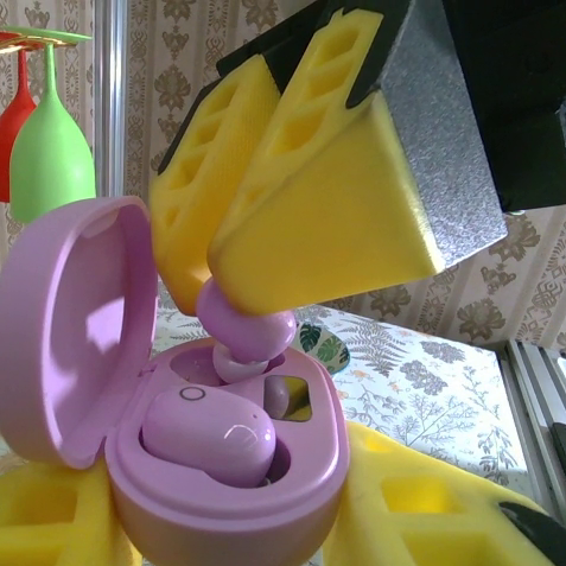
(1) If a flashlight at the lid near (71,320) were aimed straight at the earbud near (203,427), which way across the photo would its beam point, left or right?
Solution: right
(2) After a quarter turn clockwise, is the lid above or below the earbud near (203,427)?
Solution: above
